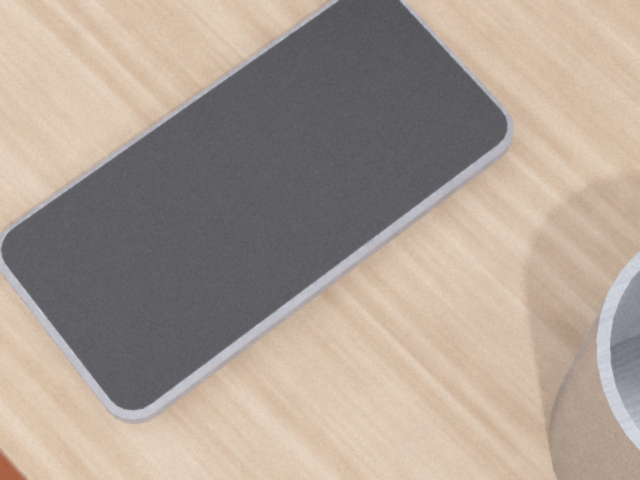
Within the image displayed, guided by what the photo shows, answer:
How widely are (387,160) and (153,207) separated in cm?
6.8

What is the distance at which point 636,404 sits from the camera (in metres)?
0.43

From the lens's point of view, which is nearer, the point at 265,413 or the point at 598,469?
the point at 598,469

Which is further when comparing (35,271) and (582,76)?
(582,76)

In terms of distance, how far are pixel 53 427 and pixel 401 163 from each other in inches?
4.80

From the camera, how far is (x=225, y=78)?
0.46 meters

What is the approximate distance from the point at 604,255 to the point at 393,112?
73 millimetres

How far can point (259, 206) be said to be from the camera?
44.9 centimetres

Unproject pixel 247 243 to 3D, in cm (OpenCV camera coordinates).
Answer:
(-2.0, 0.1, 44.5)

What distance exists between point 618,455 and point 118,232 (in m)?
0.16

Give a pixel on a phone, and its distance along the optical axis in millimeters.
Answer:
(251, 201), 450 millimeters

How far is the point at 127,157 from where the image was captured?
455mm

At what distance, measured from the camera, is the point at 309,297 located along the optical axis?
17.41 inches

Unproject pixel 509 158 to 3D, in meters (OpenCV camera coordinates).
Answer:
(0.055, -0.024, 0.464)

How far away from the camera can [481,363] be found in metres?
0.44

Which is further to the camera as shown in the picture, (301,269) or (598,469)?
(301,269)

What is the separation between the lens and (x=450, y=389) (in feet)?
1.44

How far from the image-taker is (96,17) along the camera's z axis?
48.1cm
